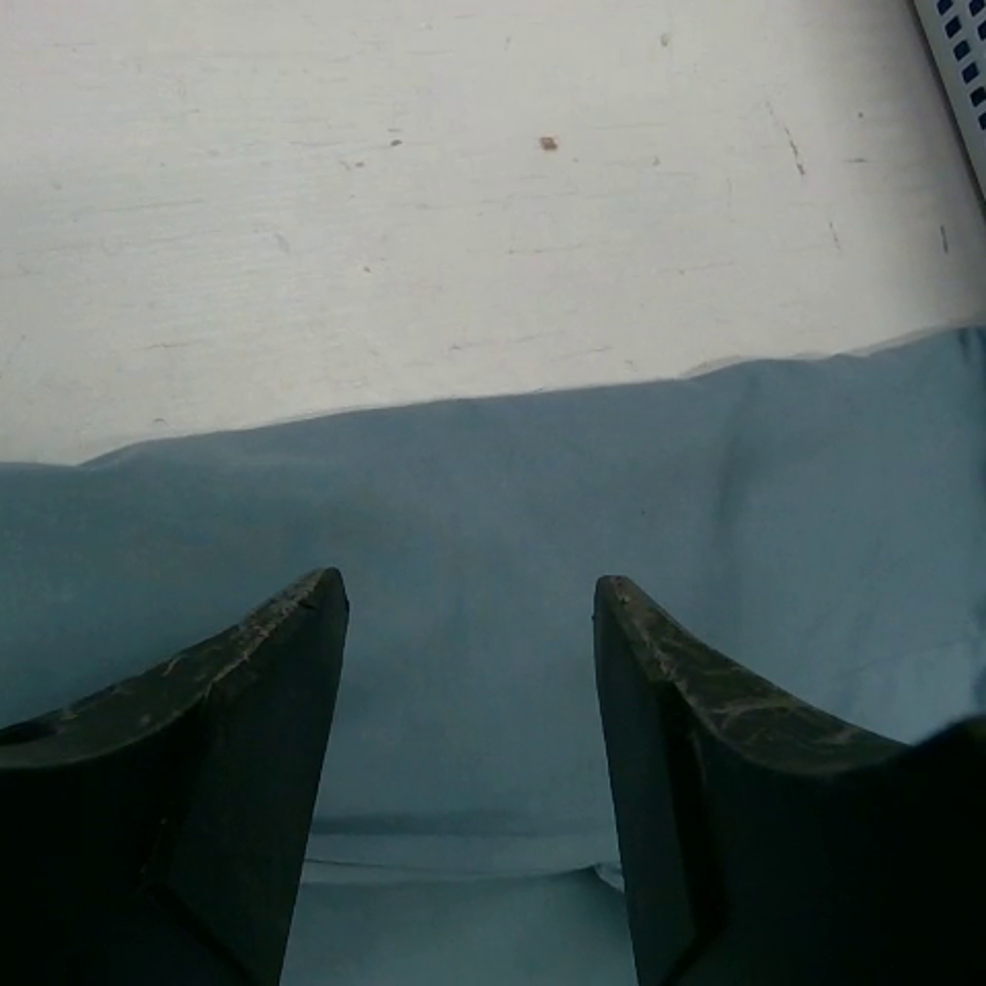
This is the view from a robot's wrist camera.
If the teal cloth seen at [849, 518] were pushed a little toward the left edge of the frame, would it get farther from the centre? -> no
If the teal cloth seen at [849, 518] were knocked straight sideways toward the farther of the photo's left and right edges, which edge would it head for, left or right? -> left
